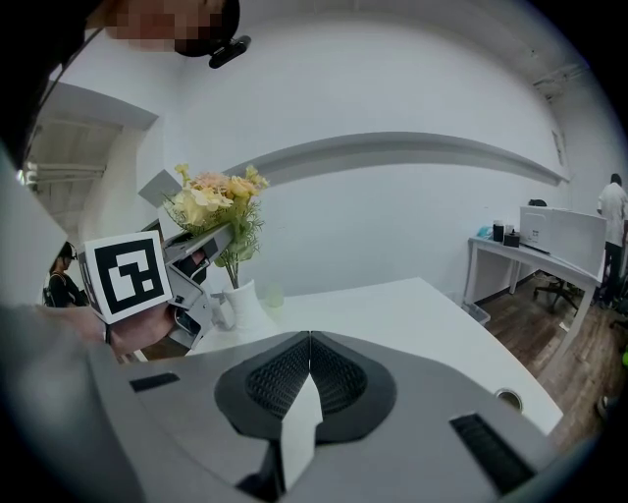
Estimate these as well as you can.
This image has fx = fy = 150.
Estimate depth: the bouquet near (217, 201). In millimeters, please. Approx. 168 mm.
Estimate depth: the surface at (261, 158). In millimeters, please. Approx. 765 mm.
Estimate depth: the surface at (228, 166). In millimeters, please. Approx. 763 mm.
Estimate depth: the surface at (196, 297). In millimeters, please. Approx. 134 mm.
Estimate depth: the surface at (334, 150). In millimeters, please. Approx. 812 mm.
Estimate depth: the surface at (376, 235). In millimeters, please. Approx. 933 mm.
